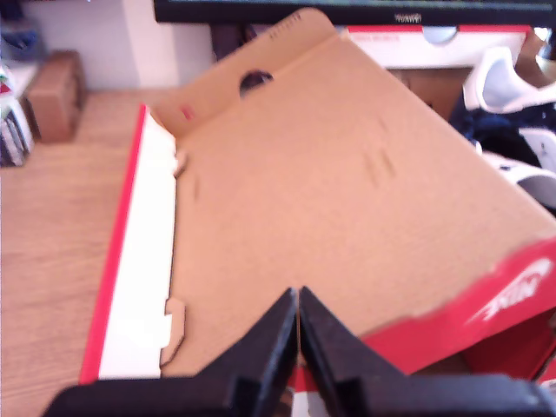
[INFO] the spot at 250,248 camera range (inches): 9
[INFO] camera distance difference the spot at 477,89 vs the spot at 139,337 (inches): 7
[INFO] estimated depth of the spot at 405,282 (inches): 7
